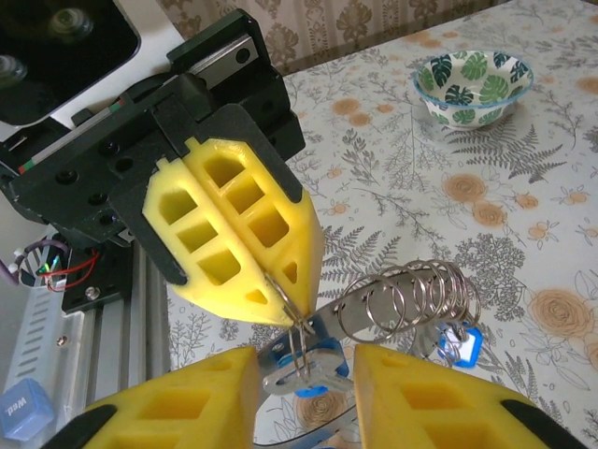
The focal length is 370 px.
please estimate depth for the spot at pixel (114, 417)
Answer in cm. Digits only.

6.0

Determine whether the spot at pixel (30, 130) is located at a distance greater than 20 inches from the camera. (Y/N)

N

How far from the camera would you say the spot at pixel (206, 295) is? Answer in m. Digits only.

0.110

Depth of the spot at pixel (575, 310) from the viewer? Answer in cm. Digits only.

27.5

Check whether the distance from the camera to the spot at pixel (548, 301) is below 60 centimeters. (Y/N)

Y

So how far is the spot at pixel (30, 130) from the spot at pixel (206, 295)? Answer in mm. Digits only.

310

